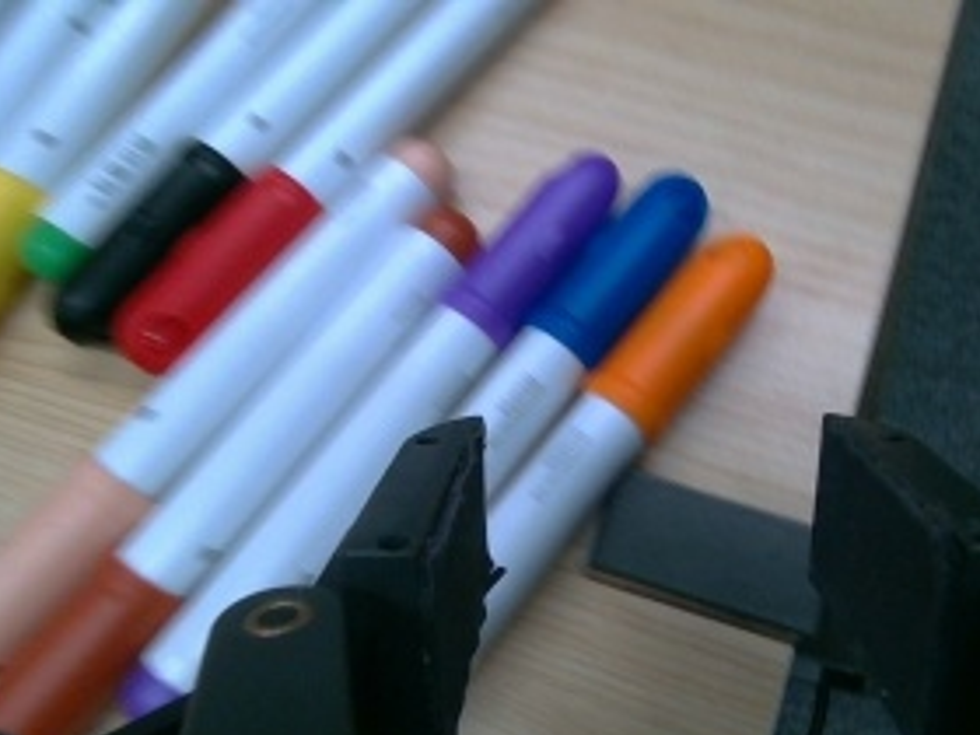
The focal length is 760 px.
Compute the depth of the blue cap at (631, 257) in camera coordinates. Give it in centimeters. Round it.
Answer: 15
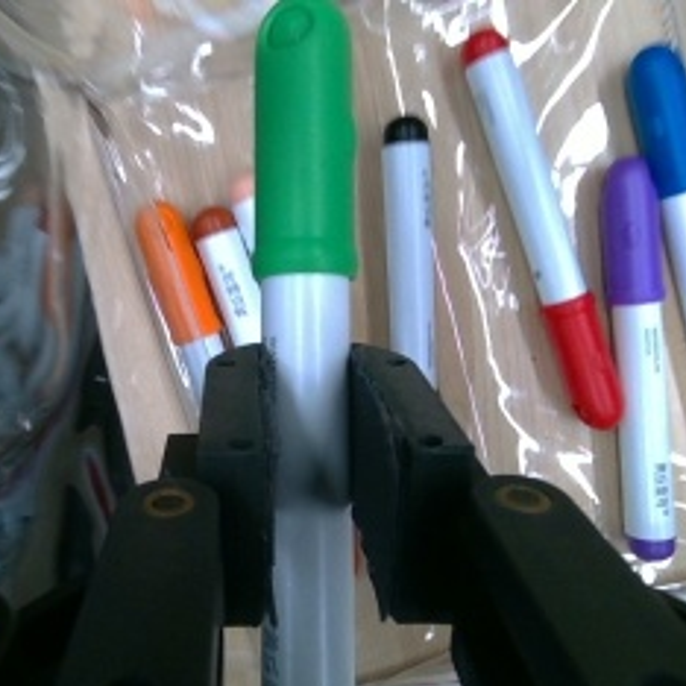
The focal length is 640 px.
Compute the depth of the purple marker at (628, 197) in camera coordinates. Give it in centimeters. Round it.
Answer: 20
